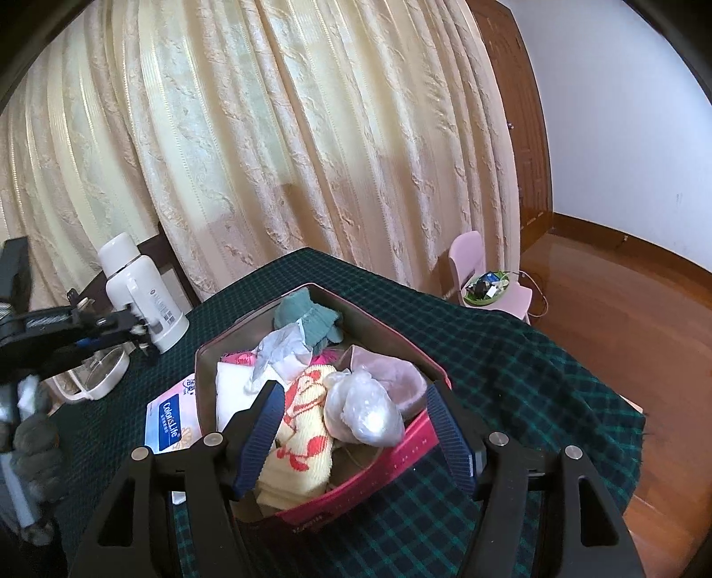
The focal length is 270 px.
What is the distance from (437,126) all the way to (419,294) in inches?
32.98

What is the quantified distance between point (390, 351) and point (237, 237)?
639 mm

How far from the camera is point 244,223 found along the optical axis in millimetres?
696

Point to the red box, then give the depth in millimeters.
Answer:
(418, 434), 158 millimeters

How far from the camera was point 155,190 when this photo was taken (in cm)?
45.5

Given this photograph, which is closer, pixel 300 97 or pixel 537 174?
pixel 300 97

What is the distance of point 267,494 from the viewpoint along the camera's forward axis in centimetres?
15.2

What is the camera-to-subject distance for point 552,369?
0.18 m

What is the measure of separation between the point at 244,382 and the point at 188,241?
0.52 meters

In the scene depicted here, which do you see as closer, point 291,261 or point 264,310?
point 264,310

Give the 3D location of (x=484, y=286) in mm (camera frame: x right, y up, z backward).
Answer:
(519, 109, -1038)

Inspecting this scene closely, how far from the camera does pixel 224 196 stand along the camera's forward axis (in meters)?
0.64

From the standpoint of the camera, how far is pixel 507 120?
1.19 meters

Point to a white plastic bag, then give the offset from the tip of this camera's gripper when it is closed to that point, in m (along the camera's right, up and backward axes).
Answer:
(365,409), offset (0.003, -0.016, -0.014)

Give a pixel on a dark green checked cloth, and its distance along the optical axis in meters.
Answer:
(512,356), 0.215 meters

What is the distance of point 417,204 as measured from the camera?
90.1cm

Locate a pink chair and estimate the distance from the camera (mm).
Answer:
(467, 253), 998 mm

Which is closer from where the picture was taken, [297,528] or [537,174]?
[297,528]

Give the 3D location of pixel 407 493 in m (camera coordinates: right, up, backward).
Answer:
(0.036, -0.130, -0.165)

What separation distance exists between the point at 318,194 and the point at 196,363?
582mm

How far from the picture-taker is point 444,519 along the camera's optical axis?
141mm
